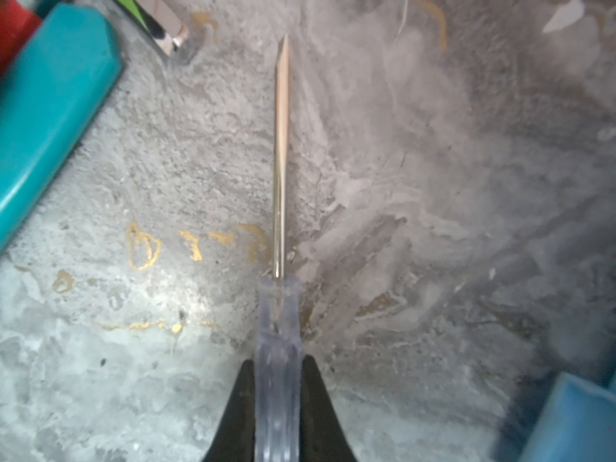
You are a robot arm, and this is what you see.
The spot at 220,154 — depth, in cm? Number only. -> 8.6
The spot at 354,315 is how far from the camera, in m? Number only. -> 0.099
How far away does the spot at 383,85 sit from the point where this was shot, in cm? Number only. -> 8.9
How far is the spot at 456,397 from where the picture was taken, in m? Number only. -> 0.108
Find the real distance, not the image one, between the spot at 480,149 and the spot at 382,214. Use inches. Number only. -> 1.5
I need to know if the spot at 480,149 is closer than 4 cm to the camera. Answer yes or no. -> No
